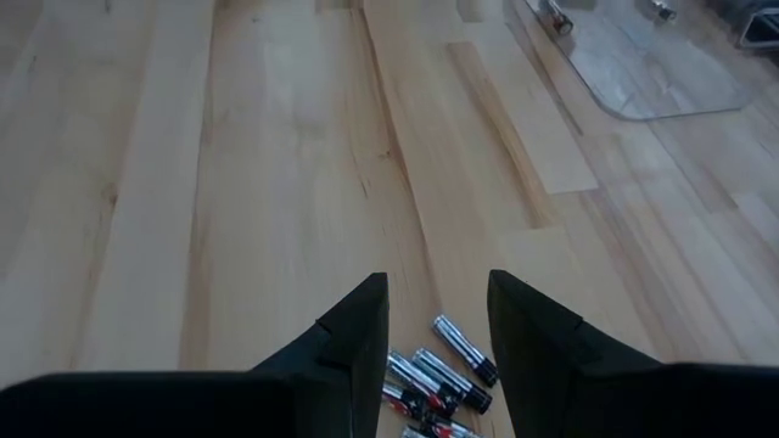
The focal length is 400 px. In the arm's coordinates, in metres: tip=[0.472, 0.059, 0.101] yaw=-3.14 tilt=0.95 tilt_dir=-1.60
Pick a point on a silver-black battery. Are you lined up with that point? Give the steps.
Silver-black battery: pixel (477, 360)
Going straight down, the gripper lands at: (405, 373)
Error right in the image ~ 0.037 m
Error up in the image ~ 0.008 m
Image right, in the arm's axes = (cos(yaw), sin(yaw)) = (cos(-3.14), sin(-3.14)) = (-1.000, -0.002)
Image up, in the arm's axes = (-sin(yaw), cos(yaw)) = (0.002, -1.000)
Move = error right * image right + error up * image up = 0.037 * (-1.000, -0.002) + 0.008 * (0.002, -1.000) = (-0.037, -0.008) m
New position = tip + move = (0.472, 0.059) + (-0.037, -0.008) = (0.435, 0.051) m
Length of the move = sqrt((-0.037)**2 + (-0.008)**2) = 0.038 m
Lined up (within 0.02 m)? 0.038 >= 0.02, so no
